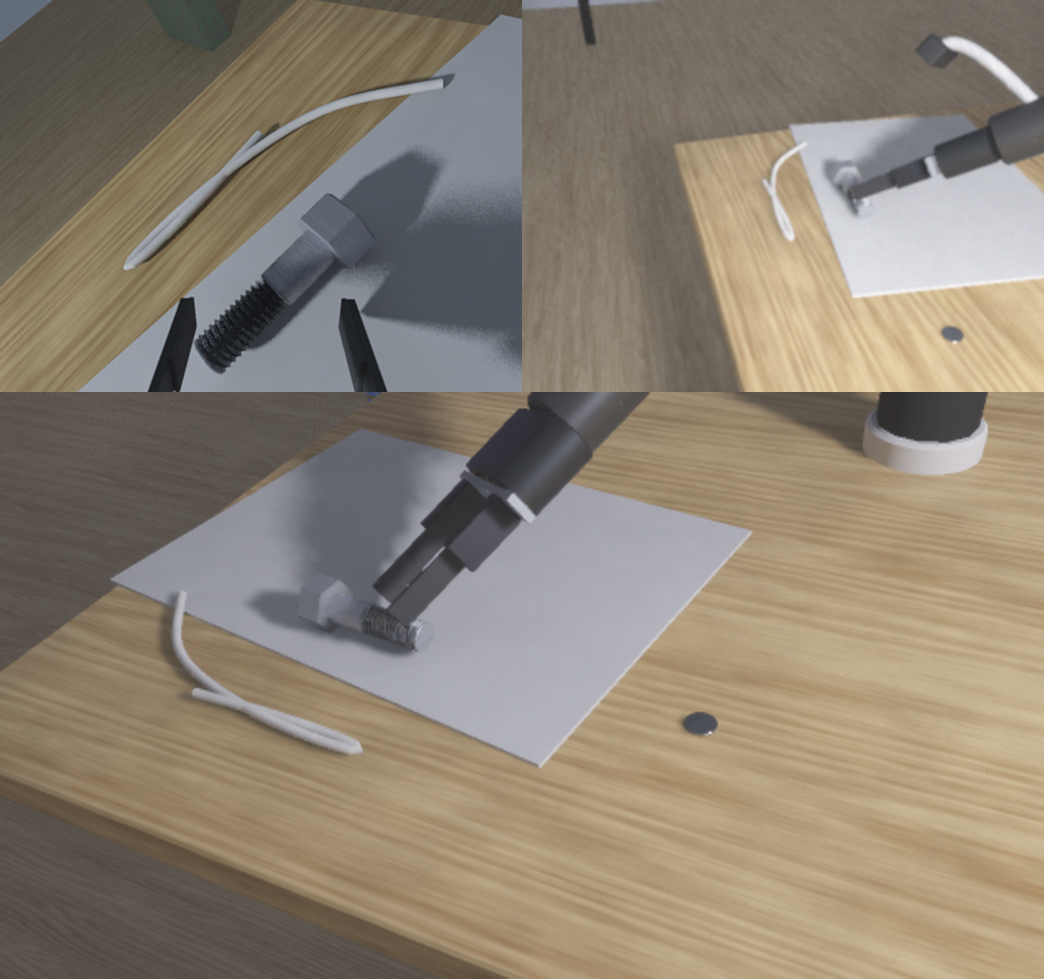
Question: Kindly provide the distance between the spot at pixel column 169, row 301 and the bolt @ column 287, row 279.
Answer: About 8.4 cm apart.

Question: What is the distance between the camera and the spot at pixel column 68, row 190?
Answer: The camera is 169.3 cm from the spot at pixel column 68, row 190.

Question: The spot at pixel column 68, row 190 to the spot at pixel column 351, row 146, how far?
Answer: Around 179.6 cm, point to point.

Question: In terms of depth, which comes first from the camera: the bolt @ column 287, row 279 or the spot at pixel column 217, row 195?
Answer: The nearer one is the bolt @ column 287, row 279.

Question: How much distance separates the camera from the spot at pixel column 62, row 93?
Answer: 230.5 cm from the camera.

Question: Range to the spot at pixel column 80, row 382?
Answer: Maybe 19.0 cm.

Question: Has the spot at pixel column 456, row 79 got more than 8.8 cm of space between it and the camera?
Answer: yes

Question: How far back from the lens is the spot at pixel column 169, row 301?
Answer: It's roughly 19.7 cm from the lens.

